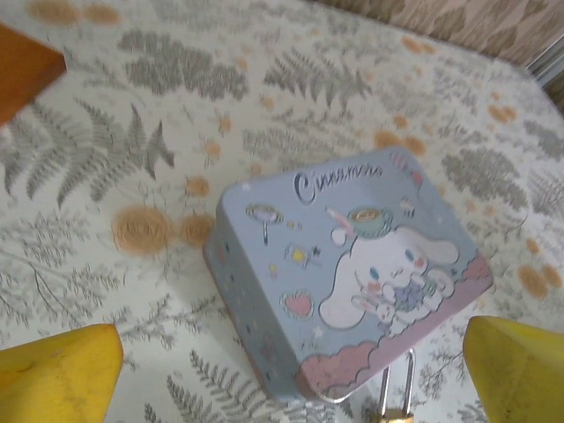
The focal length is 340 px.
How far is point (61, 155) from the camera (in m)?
0.251
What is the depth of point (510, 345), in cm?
7.5
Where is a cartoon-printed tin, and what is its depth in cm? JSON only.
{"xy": [339, 260], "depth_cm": 20.5}
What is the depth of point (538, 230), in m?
0.436
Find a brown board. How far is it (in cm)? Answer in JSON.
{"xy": [30, 65], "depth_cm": 25.9}
